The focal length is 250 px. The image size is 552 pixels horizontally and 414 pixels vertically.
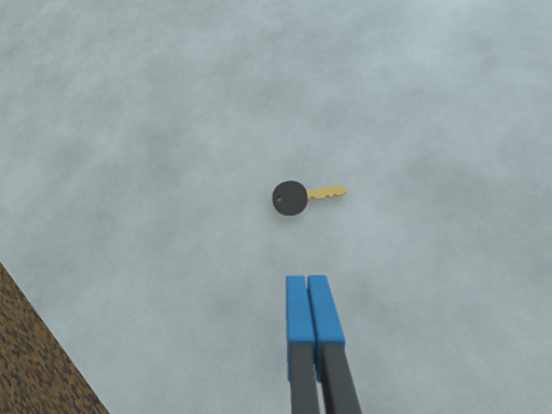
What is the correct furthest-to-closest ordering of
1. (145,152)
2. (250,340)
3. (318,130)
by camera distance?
(145,152), (318,130), (250,340)

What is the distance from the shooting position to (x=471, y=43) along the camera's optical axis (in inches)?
7.73

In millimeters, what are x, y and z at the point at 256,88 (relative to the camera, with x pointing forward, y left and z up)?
(217, 17, 103)

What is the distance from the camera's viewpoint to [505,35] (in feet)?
0.636

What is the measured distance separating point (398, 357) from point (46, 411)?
1577mm

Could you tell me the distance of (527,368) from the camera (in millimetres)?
136

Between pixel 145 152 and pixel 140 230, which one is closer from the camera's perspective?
pixel 140 230

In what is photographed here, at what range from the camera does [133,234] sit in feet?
0.644

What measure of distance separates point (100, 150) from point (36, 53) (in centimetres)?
17.1

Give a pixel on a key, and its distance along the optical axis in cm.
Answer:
[300, 196], 18.0 cm

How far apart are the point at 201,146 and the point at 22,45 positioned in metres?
0.275

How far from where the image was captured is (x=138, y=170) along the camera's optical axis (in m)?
0.212

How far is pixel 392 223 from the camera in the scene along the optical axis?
0.168 metres

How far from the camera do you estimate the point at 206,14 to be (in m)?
0.252

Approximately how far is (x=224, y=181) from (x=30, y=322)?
5.195 feet

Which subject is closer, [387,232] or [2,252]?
[387,232]

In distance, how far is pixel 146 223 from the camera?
0.647 feet

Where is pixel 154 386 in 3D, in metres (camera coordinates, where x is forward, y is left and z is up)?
(0.163, 0.080, -0.118)
